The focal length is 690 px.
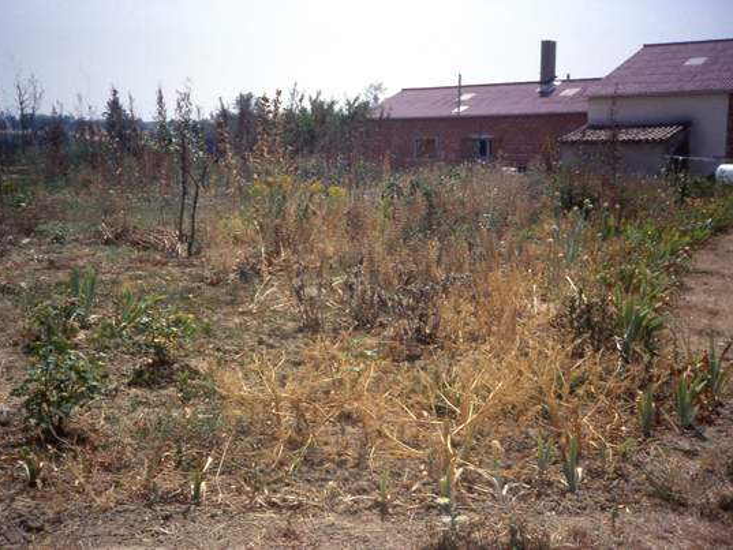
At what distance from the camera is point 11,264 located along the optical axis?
7.39m

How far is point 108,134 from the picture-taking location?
16161 mm

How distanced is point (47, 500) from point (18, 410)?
0.90 m

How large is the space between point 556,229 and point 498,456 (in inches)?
150

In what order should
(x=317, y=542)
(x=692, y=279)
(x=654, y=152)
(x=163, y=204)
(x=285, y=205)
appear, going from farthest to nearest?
(x=654, y=152) > (x=163, y=204) > (x=285, y=205) > (x=692, y=279) > (x=317, y=542)

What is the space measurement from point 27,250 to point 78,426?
214 inches

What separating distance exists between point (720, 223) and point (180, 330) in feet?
27.1

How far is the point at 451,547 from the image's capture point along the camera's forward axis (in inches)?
103

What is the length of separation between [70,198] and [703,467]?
36.6 feet

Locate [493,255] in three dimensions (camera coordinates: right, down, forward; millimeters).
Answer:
(1151, -173, 6203)

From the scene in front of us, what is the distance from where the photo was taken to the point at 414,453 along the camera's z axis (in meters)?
3.32

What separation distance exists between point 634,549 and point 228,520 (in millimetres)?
1608

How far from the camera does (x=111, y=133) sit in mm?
16333

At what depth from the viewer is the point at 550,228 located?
7.66m

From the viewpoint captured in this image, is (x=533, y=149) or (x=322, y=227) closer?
(x=322, y=227)

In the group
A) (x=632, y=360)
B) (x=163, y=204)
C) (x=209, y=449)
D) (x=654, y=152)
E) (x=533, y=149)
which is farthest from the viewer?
(x=533, y=149)

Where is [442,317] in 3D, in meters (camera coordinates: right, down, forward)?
(0.56, 0.31, 5.04)

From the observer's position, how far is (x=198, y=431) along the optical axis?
3.43 metres

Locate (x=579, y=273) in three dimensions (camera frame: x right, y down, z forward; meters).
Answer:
(1.83, -0.01, 5.87)

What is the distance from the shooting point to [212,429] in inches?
136

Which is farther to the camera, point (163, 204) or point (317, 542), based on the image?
point (163, 204)

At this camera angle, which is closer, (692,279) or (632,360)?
(632,360)

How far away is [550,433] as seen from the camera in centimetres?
358
